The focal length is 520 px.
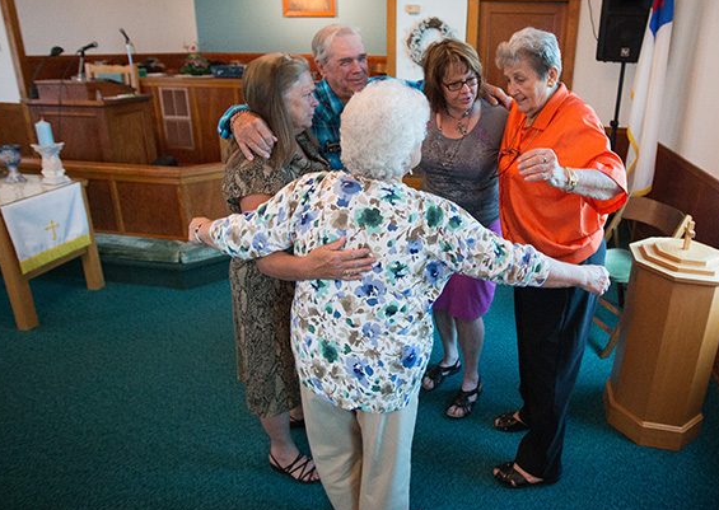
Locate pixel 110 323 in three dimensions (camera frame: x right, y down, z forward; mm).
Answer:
(-1566, 431, 3226)

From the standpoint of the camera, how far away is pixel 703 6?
11.6 ft

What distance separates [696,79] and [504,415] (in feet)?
8.74

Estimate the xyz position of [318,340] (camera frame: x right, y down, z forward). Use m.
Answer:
(-0.11, 0.22, 1.35)

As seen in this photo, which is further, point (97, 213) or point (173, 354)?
point (97, 213)

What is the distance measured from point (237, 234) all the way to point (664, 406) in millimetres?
1876

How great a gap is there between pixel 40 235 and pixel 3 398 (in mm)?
1036

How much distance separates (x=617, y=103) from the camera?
4.60 m

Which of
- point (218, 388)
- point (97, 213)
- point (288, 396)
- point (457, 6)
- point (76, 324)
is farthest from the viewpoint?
point (457, 6)

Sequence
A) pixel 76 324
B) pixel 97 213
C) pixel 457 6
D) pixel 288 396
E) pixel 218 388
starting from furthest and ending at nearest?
pixel 457 6, pixel 97 213, pixel 76 324, pixel 218 388, pixel 288 396

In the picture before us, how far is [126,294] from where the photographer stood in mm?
3614

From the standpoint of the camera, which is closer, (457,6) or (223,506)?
(223,506)

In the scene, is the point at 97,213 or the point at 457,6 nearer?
the point at 97,213

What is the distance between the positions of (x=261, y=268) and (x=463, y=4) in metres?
4.58

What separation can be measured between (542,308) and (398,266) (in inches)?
29.1

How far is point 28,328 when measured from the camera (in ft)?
10.4

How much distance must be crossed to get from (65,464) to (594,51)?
5272mm

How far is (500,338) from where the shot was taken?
3.07 m

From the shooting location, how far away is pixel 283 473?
82.3 inches

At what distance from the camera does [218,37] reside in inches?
347

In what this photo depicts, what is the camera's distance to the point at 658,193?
4.15 metres

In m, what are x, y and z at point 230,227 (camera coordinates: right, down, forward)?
(-0.34, -0.07, 1.36)

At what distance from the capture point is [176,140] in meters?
6.99
